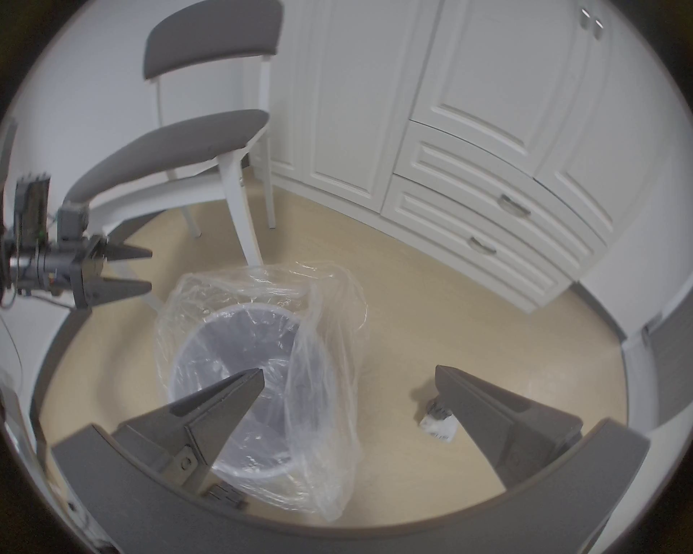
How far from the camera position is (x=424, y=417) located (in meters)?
0.35

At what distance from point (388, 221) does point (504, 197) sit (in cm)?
43.4

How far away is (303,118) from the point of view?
0.58 meters

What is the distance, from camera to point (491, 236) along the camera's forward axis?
53.0 centimetres

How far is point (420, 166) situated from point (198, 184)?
0.58 metres

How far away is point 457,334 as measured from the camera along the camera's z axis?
1.746 feet

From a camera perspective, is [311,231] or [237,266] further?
[311,231]

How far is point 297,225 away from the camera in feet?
2.44

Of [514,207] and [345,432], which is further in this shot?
[514,207]

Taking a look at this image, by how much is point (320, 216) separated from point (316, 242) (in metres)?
0.17

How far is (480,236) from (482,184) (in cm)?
18.3

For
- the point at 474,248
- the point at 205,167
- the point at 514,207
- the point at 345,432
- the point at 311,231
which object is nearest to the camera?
the point at 205,167

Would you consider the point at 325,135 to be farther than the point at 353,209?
No

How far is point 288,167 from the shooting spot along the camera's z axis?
78.4 cm

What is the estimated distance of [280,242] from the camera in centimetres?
67.1

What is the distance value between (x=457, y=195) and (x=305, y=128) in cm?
61.3

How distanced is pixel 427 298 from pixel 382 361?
0.27 m

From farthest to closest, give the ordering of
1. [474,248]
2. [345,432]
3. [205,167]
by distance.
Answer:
[474,248], [345,432], [205,167]

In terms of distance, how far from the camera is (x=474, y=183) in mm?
457

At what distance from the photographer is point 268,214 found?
2.171 ft

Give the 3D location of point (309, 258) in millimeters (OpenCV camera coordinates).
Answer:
(-131, -71, 644)

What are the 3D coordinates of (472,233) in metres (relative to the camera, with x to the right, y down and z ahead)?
(0.436, -0.154, 0.567)

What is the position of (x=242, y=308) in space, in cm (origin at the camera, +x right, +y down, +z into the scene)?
(-15.3, 4.4, 25.1)
